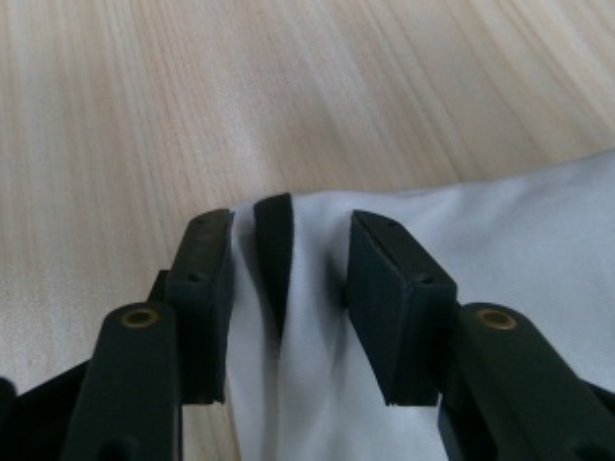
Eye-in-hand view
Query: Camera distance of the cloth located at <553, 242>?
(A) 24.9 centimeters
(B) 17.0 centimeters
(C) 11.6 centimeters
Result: C
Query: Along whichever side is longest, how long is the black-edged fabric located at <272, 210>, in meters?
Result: 0.027 meters
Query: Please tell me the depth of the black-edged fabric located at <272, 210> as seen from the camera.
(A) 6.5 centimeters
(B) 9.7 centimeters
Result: B
